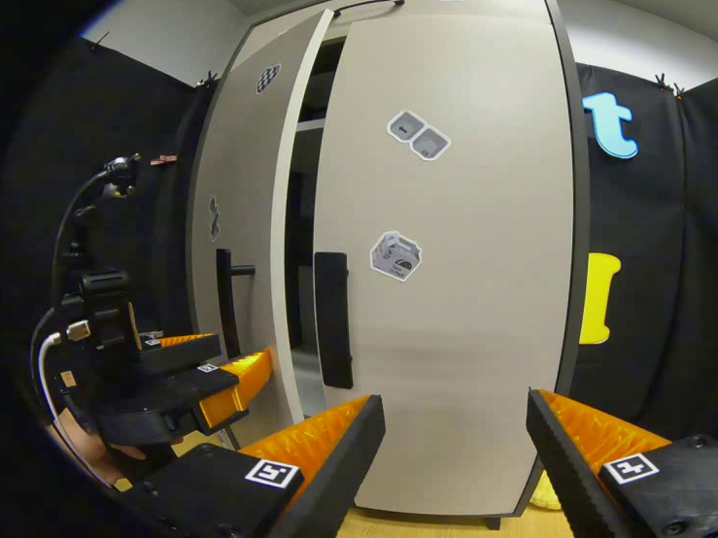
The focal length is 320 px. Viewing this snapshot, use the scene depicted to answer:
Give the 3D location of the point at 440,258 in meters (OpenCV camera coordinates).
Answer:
(0.069, -0.010, 0.256)

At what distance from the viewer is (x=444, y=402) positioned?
0.893ft

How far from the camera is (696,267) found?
0.539 metres

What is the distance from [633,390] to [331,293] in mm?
1173

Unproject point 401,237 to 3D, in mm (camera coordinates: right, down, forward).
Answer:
(36, -30, 260)

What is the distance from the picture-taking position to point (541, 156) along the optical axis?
0.758ft

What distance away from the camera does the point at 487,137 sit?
0.239m

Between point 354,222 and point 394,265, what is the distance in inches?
2.15

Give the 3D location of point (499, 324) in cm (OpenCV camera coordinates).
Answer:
(12.3, 5.9, 25.3)

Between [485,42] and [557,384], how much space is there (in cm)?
42.6

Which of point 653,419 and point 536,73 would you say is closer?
point 536,73

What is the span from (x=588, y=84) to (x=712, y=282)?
2.956ft

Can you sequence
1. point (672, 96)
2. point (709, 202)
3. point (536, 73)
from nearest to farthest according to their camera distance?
1. point (536, 73)
2. point (709, 202)
3. point (672, 96)

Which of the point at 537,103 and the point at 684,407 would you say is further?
the point at 684,407

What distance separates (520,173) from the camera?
0.236 metres

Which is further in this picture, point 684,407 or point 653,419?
point 653,419

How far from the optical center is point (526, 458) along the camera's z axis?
0.869 feet

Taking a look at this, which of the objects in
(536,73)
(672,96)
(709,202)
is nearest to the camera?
(536,73)

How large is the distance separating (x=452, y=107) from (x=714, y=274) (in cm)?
98.3

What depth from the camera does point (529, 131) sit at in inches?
9.08

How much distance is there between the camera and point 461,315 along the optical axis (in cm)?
25.8

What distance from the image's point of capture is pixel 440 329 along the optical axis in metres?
0.263

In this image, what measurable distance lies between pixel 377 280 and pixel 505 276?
4.42 inches
